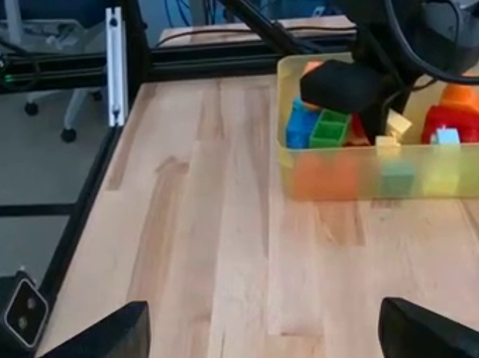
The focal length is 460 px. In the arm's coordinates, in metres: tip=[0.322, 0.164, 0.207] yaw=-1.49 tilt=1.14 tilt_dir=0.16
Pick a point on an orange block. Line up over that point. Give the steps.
Orange block: at (461, 97)
Going straight down, the gripper lands: below the picture
Gap right in the picture ≈ 0.196 m
Gap up in the picture ≈ 0.366 m
Picture right, in the arm's axes = (cos(yaw), sin(yaw)) = (cos(-1.49), sin(-1.49)) = (0.081, -0.997)
Picture up, in the arm's axes = (-sin(yaw), cos(yaw)) = (0.997, 0.081)
Move = gap right · picture right + gap up · picture up = 0.196 · (0.081, -0.997) + 0.366 · (0.997, 0.081) = (0.381, -0.166) m
Target = tip + move = (0.322, 0.164) + (0.381, -0.166) = (0.703, -0.002) m
Distance to move = √(0.381² + (-0.166)²) = 0.416 m
Lined up before moving (within 0.02 m)? 0.416 ≥ 0.02, so no
